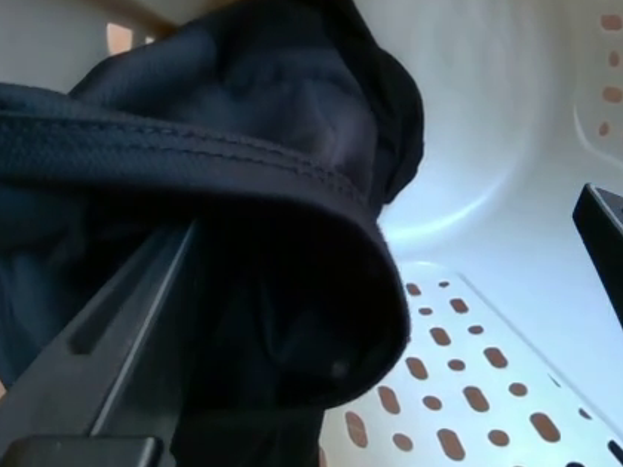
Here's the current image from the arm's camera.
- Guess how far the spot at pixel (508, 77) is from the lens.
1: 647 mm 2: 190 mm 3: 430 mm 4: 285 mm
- 3
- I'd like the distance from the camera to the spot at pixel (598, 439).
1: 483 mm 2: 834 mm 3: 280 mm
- 3
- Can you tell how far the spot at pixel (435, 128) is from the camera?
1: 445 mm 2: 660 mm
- 1
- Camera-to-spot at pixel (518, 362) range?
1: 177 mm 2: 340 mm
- 2
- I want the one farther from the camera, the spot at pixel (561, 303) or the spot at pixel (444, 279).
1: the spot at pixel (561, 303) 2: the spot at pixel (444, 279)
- 2
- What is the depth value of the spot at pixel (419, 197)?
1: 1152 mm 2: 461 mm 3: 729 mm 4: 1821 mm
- 2
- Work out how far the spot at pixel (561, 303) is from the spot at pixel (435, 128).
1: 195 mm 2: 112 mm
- 1
